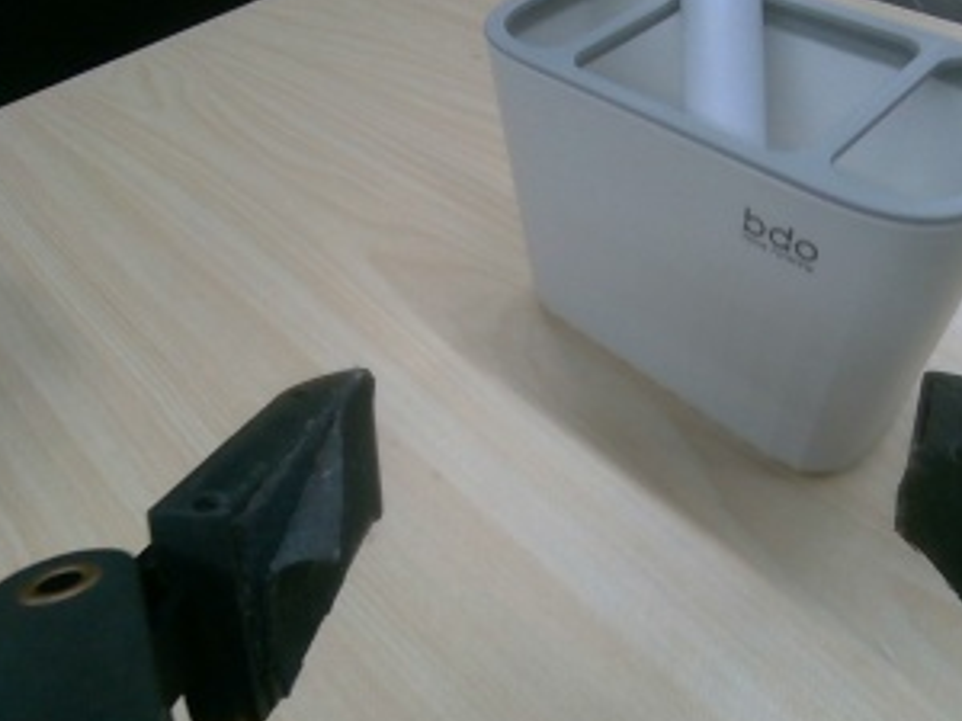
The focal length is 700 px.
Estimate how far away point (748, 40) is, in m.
0.20
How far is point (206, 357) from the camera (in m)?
0.28
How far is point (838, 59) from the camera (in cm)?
20.1
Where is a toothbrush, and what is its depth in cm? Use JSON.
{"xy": [739, 97], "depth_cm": 20.1}
